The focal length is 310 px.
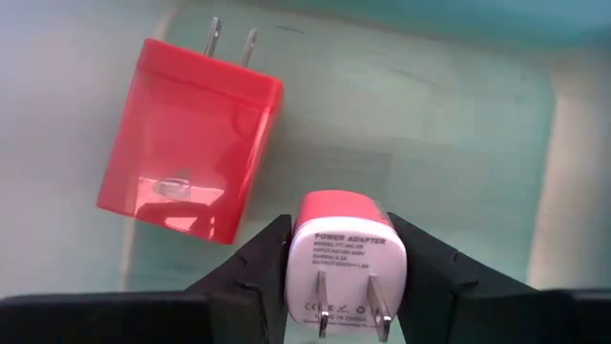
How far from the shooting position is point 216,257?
0.403ft

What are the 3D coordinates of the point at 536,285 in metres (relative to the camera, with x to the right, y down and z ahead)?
(0.096, 0.047, 0.131)

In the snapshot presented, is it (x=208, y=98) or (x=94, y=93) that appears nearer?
(x=208, y=98)

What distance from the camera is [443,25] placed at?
12.5 cm

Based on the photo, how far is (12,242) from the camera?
0.118 metres

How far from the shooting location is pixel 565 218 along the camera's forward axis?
0.428 feet

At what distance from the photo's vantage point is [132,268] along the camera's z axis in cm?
12.1

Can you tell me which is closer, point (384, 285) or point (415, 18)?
point (384, 285)

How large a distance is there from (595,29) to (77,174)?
0.717 ft

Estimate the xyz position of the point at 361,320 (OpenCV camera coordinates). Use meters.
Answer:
(0.013, 0.038, 0.080)

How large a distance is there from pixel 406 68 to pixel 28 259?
0.167 meters

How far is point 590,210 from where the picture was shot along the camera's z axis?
13.1 centimetres

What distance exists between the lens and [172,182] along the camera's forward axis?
9.6 centimetres

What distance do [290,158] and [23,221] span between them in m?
0.106

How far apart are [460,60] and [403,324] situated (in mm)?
104

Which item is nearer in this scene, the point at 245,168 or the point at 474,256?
the point at 245,168

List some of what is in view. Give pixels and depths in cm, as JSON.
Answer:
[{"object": "pink-and-white charger", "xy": [346, 262], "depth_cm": 7.7}, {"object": "red charger", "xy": [189, 141], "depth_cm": 9.6}]

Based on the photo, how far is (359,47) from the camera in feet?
0.405
